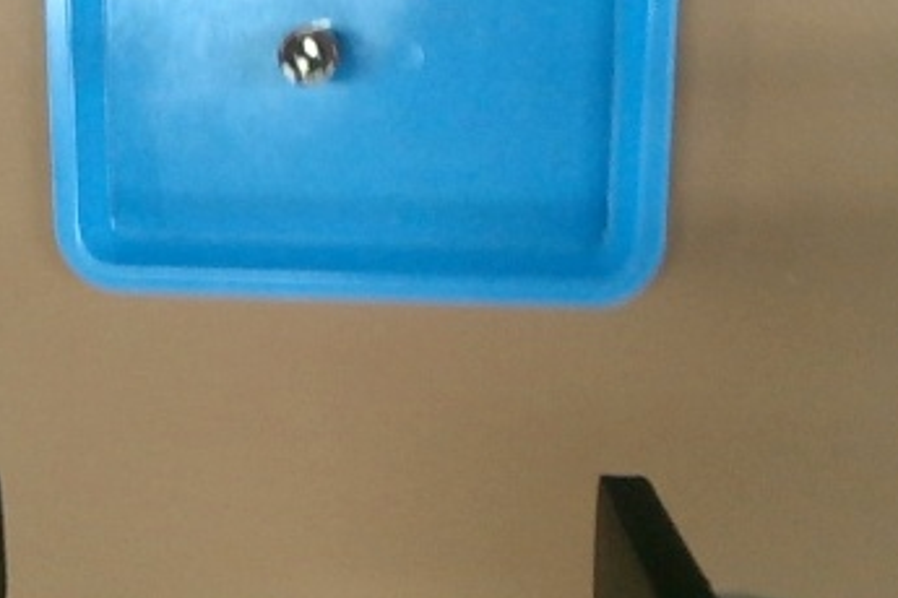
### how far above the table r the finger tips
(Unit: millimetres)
Roughly 410 millimetres.

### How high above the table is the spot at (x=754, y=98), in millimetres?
Roughly 0 millimetres.

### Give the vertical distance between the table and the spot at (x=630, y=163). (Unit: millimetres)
Roughly 17 millimetres.

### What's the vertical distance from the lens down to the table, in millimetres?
Roughly 562 millimetres.

